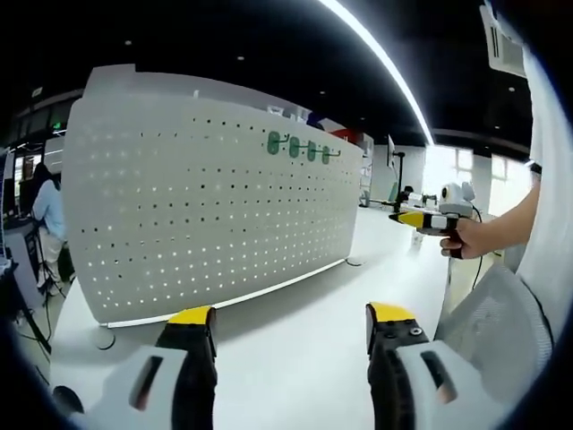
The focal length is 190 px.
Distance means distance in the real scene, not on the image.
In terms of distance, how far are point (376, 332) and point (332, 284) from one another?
1.331ft

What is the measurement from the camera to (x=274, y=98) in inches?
116.16

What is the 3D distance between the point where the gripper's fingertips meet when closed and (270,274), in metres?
0.289

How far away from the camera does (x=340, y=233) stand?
55.5 centimetres

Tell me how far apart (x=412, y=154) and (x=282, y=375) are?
611.2 cm

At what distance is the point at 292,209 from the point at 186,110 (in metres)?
0.281

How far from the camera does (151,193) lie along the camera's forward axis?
0.707 ft

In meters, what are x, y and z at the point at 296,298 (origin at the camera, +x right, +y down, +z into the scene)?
(0.016, 0.175, 0.390)

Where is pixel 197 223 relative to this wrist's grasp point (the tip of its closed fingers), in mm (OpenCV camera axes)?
(-143, -43, 150)

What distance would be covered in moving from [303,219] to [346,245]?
0.242 meters

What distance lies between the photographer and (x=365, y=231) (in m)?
1.020

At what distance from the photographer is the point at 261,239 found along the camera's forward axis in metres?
0.366

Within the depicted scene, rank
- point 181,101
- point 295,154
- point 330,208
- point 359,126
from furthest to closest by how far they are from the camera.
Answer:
1. point 359,126
2. point 330,208
3. point 295,154
4. point 181,101

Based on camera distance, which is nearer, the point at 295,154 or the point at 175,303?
the point at 175,303

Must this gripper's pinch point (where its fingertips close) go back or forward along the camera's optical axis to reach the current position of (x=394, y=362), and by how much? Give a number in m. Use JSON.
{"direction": "back", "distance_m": 0.075}

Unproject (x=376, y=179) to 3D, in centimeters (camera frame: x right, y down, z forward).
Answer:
(252.1, -114.4, 501.8)

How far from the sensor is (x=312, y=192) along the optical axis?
0.430 metres

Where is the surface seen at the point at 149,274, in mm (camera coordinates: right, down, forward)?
(-222, 88, 229)

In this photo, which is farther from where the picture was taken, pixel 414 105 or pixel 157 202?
pixel 414 105

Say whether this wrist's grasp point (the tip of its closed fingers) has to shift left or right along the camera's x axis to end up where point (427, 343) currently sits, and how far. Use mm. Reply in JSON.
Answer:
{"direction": "right", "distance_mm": 64}

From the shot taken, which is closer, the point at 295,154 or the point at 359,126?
the point at 295,154

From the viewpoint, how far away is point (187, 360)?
5.0cm

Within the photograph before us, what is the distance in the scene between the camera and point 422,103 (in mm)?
2562

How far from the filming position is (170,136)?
0.701ft

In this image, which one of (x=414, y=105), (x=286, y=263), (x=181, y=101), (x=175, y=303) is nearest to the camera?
(x=181, y=101)

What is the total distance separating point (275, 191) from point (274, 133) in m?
0.111

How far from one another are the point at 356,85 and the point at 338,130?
1.767 meters
